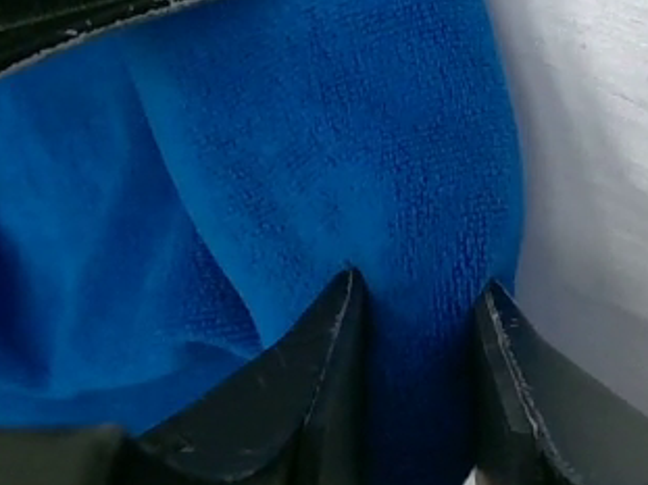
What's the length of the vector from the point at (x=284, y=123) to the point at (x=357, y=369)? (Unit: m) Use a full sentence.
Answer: The actual distance between the point at (x=284, y=123) and the point at (x=357, y=369) is close to 0.046 metres.
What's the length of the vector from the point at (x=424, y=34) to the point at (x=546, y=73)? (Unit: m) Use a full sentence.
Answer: The actual distance between the point at (x=424, y=34) and the point at (x=546, y=73) is close to 0.026 metres.
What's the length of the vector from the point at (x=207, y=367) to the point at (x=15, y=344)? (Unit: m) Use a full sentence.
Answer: The actual distance between the point at (x=207, y=367) and the point at (x=15, y=344) is close to 0.068 metres.
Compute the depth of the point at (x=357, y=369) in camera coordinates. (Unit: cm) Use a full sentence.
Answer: The distance between the lens and the point at (x=357, y=369) is 13.1 centimetres.
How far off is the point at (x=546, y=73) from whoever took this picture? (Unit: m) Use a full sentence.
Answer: From the lens, the point at (x=546, y=73) is about 0.148 metres away.
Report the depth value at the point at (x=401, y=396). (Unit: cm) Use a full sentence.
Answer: The z-distance from the camera to the point at (x=401, y=396) is 14.0 centimetres.
